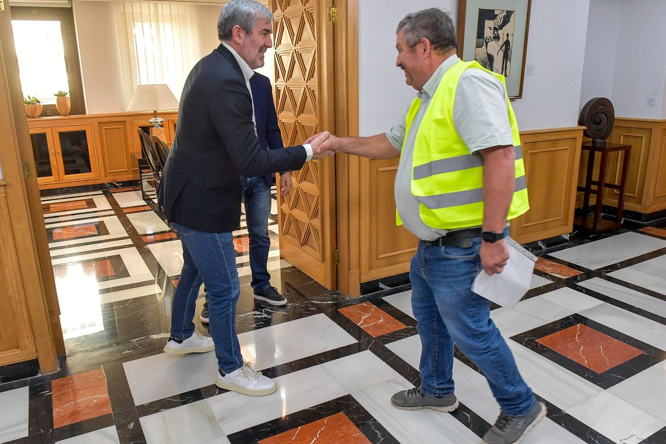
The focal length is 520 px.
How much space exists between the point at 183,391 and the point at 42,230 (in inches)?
42.2

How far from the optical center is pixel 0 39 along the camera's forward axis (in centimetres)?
231

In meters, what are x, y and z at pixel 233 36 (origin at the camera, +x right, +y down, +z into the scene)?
(-0.39, -0.72, 2.02)

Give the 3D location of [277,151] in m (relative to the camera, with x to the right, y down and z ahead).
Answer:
(-0.22, -0.28, 2.09)

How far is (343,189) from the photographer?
3305 millimetres

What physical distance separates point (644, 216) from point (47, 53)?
7574mm

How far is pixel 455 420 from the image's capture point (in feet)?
7.05

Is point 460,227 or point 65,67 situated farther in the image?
point 65,67

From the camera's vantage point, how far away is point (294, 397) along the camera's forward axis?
92.1 inches

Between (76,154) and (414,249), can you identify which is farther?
(76,154)

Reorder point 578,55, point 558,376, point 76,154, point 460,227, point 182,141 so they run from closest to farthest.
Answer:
point 460,227 → point 182,141 → point 558,376 → point 578,55 → point 76,154

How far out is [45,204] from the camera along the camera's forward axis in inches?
251

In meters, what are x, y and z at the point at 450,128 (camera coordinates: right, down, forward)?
(0.37, -0.30, 1.65)

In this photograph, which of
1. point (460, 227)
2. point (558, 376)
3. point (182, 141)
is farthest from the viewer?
point (558, 376)

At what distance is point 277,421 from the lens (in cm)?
218

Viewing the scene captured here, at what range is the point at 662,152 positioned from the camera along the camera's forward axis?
16.3 feet

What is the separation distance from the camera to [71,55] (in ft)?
23.7

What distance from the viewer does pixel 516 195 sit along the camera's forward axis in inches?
69.2

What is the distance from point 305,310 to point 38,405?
149cm

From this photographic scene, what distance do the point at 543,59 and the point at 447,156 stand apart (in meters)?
2.85

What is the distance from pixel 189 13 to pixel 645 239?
21.5ft

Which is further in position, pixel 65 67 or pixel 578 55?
pixel 65 67

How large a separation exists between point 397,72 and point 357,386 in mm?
1907
